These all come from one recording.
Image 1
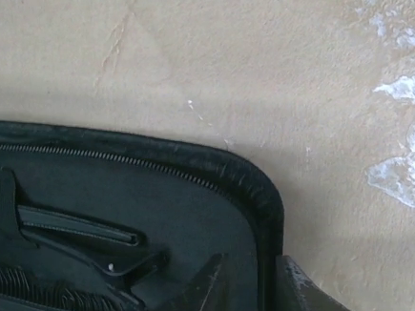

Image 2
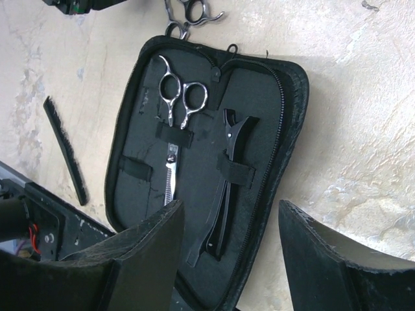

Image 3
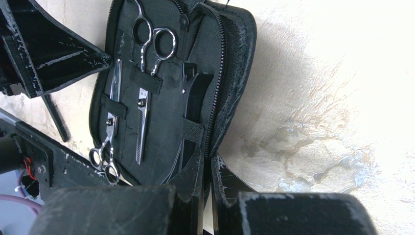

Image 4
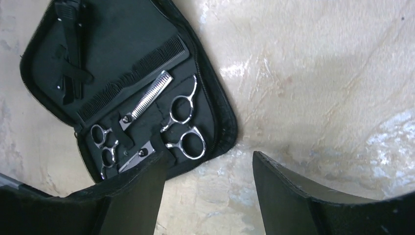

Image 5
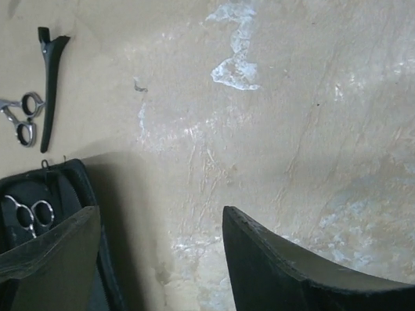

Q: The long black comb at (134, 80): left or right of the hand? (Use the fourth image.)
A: left
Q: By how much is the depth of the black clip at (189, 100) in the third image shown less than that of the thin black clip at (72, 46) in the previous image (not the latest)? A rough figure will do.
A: 5 cm
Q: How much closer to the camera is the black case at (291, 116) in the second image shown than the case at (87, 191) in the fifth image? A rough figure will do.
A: 9 cm
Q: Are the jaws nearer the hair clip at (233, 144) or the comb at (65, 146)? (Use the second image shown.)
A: the hair clip
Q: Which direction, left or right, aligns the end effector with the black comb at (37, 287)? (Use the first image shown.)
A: left
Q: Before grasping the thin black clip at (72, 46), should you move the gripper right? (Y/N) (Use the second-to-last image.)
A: N
